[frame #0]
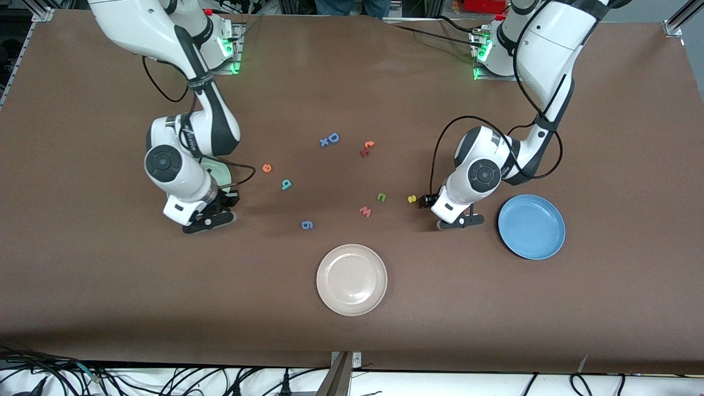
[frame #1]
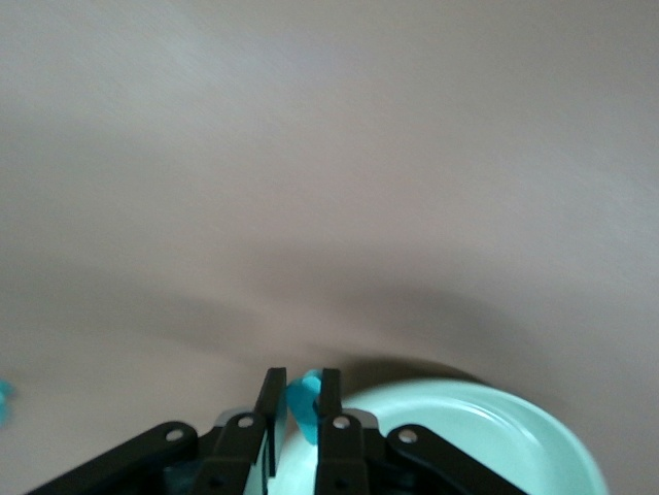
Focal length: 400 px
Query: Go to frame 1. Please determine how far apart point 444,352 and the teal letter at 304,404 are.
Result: Point 444,352 and the teal letter at 304,404 sit about 3.9 in from each other.
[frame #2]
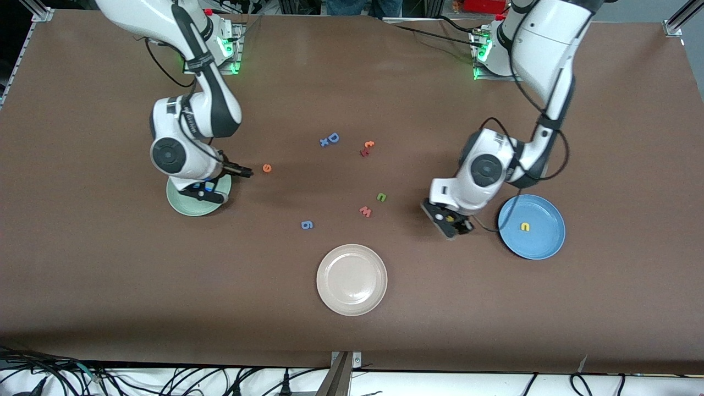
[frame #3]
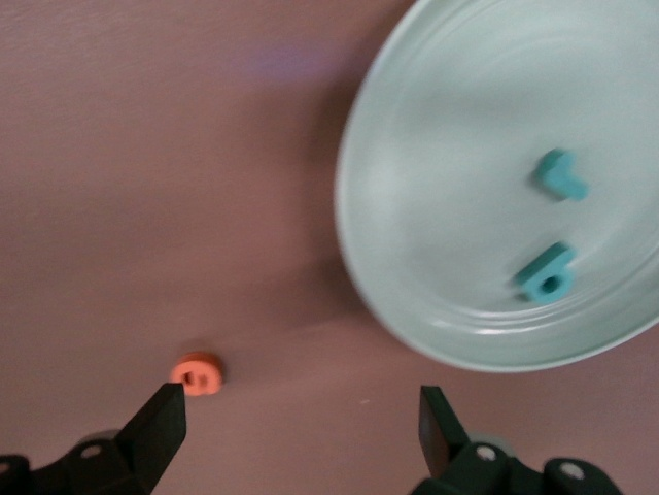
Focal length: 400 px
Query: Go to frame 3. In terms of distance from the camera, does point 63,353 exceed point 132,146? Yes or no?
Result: Yes
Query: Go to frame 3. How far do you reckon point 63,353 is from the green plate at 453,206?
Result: The segment joining point 63,353 and the green plate at 453,206 has a length of 8.7 in.
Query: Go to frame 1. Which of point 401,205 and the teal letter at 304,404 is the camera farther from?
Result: Comparing how far point 401,205 and the teal letter at 304,404 are from the camera, the farther is point 401,205.
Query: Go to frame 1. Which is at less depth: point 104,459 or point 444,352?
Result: Comparing how far point 104,459 and point 444,352 are from the camera, the nearer is point 104,459.
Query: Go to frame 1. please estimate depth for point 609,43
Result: The camera sees point 609,43 at a depth of 7.7 in.
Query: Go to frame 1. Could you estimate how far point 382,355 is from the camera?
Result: The range from the camera to point 382,355 is 8.8 in.
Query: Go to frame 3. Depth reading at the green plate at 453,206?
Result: The distance from the camera to the green plate at 453,206 is 7.6 in.
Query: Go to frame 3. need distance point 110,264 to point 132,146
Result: In the real scene, point 110,264 and point 132,146 are separated by 2.4 in, point to point.
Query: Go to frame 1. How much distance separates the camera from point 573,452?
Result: The camera depth at point 573,452 is 8.2 in.
